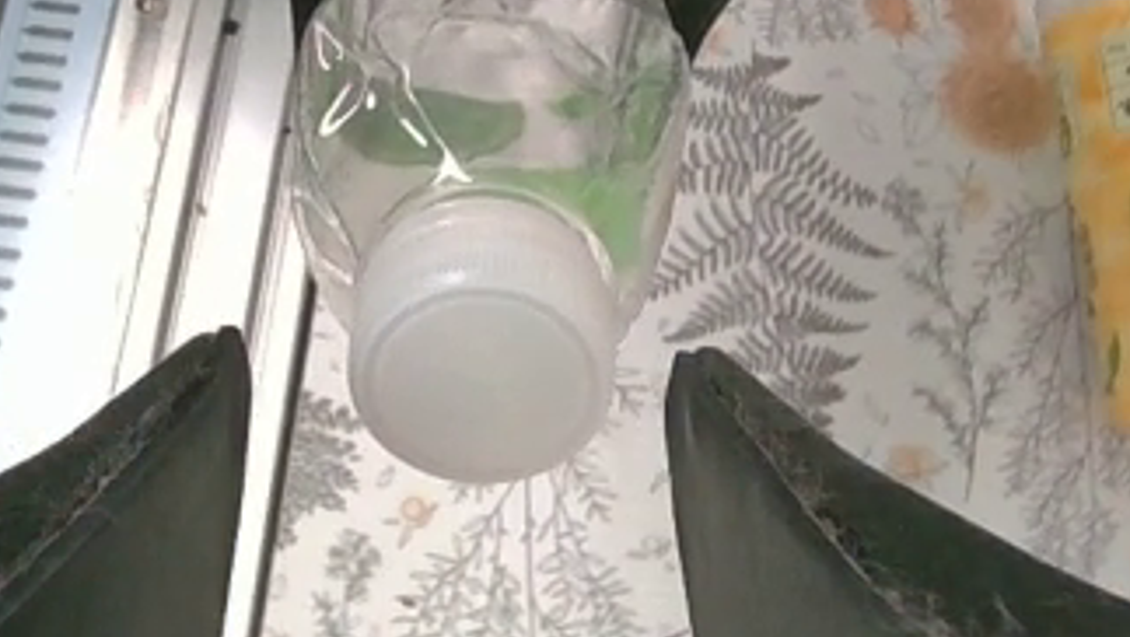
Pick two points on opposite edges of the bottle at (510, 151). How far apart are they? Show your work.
Physical span ≈ 5.5 cm
Opposite edges: (296, 125), (678, 172)
Apparent span = √((678 - 296)² + (172 - 125)²) = 385 px
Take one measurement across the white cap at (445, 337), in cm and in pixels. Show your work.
Physical span ≈ 3.1 cm
Opposite edges: (351, 337), (617, 337)
Apparent span = 617 - 351 = 266 px
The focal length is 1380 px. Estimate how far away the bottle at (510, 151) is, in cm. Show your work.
Depth = focal length × physical span / apparent span = 1380 × 5.5 / 385 = 19.7 cm
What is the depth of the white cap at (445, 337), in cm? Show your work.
Depth = focal length × physical span / apparent span = 1380 × 3.1 / 266 = 16.1 cm
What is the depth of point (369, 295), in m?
0.162
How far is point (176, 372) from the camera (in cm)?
13.3
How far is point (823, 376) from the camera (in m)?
0.502
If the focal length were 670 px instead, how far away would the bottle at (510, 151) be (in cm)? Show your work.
Depth = focal length × physical span / apparent span = 670 × 5.5 / 385 = 9.6 cm
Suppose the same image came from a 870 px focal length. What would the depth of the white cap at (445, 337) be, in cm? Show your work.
Depth = focal length × physical span / apparent span = 870 × 3.1 / 266 = 10.1 cm
